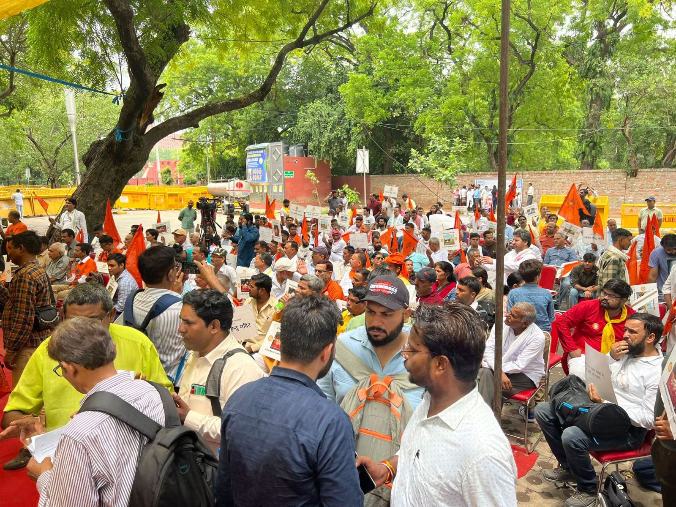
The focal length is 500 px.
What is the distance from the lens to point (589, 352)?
12.3 ft

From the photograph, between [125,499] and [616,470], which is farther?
[616,470]

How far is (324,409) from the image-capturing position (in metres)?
1.86

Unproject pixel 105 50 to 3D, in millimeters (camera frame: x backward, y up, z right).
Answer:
(-10727, 4373, -4991)

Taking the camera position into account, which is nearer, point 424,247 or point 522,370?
point 522,370

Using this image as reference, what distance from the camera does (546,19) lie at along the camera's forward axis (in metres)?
23.5

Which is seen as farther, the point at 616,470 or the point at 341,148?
the point at 341,148

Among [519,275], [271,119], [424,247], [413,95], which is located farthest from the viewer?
[271,119]

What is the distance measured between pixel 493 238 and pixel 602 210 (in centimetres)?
1247

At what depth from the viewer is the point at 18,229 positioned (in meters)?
10.0

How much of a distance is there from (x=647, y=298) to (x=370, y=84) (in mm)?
24852

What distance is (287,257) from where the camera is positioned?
7297 mm

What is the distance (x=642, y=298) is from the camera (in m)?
4.88

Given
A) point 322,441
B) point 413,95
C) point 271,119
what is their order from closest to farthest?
point 322,441, point 413,95, point 271,119

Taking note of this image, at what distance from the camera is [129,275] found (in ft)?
17.7

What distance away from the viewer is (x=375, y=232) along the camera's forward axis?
10.3 meters

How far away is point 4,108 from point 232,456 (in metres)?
20.1

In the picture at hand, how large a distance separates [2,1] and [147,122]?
7974 mm

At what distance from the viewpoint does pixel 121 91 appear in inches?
435

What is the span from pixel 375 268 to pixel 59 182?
44.8 meters

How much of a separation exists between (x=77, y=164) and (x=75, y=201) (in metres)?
13.9

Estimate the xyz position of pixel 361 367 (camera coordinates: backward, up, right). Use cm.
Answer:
(-285, -65, 14)

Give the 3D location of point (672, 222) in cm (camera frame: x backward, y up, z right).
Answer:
(-1648, 103, 1106)
